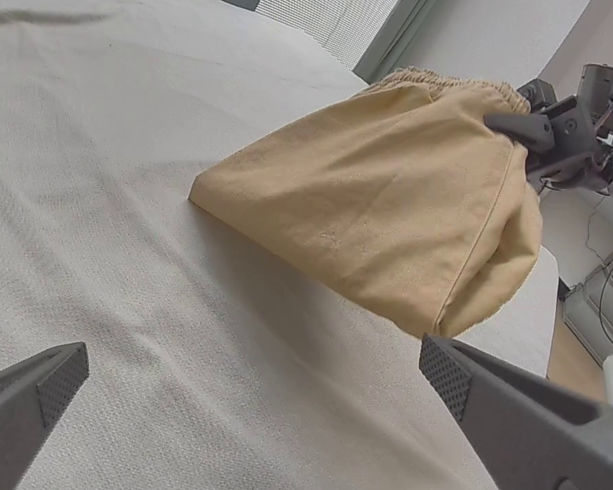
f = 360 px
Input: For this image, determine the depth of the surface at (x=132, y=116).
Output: 347 mm
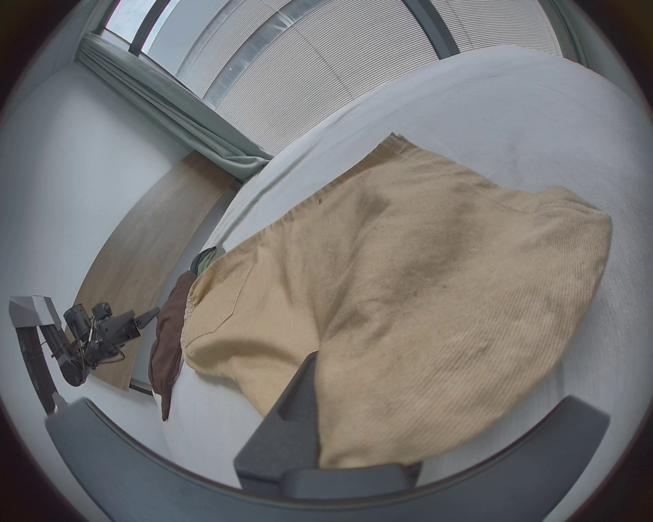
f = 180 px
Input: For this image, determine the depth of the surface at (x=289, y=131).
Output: 959 mm
